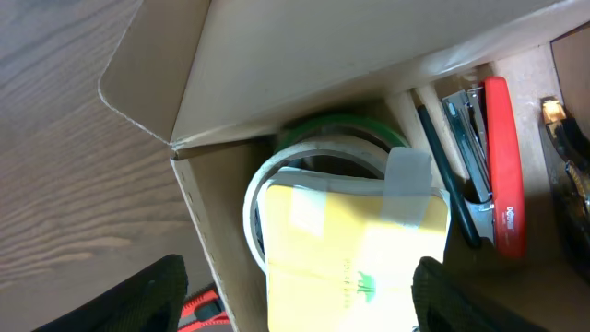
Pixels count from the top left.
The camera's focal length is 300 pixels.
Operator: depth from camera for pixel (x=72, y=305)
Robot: 34.4 centimeters
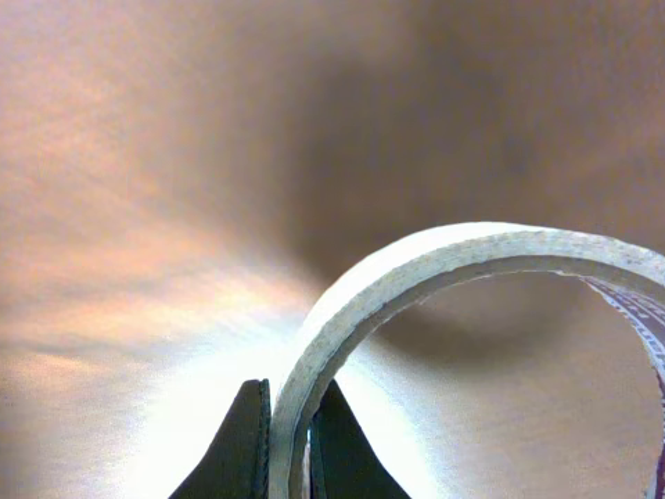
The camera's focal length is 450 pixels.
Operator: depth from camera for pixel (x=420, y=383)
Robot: 16.2 centimeters
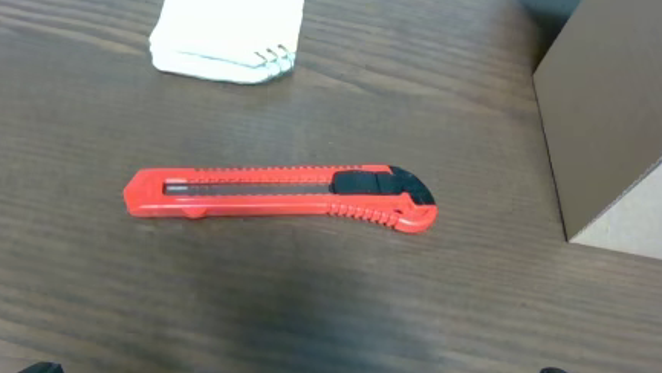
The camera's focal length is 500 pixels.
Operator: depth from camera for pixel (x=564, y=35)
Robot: 30.3 centimeters
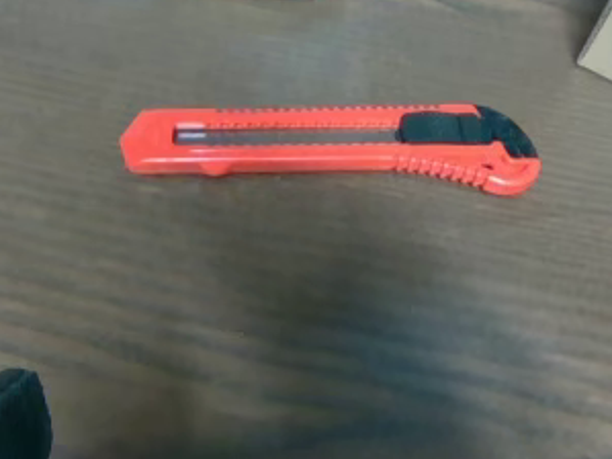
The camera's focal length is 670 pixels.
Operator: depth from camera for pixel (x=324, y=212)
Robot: 22.9 centimeters
